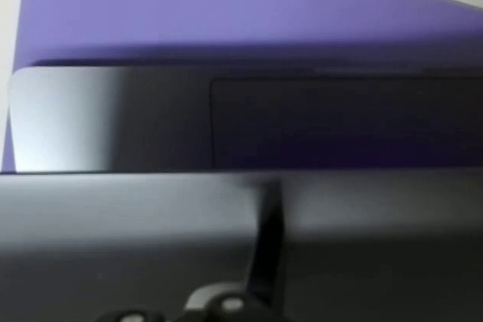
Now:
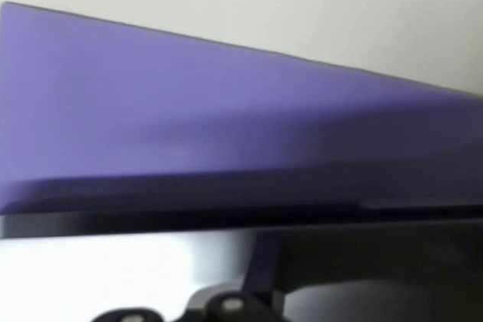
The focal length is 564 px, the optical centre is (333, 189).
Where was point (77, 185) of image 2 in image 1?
[94, 47]
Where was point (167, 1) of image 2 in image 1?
out of view
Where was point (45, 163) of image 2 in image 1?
[69, 29]
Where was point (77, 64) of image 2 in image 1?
out of view
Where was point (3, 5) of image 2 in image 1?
out of view
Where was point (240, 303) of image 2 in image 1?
on the gripper
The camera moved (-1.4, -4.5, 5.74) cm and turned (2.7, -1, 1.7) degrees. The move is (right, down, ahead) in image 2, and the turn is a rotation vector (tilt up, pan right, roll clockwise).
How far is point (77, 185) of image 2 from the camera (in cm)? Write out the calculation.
In image 1: (94, 47)
Lens distortion: small
With the camera's turn undone = (94, 47) rotated by (-2.7, 1, -1.7) degrees = (104, 83)
Disparity in y = 83 - 185 = -102 px
Pixels from centre = 83 - 189 = -106 px
Depth = (focal length * move down - pixels from centre * move ahead) / disparity = (564 * (-4.5) - (-106) * 5.74) / (-102) = (-2538 - (-608.44)) / (-102) = -1929.56 / (-102) = 18.9 cm
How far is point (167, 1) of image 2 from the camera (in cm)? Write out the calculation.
In image 1: out of view, so can't triangulate
Estimated depth ~ 18.3 cm
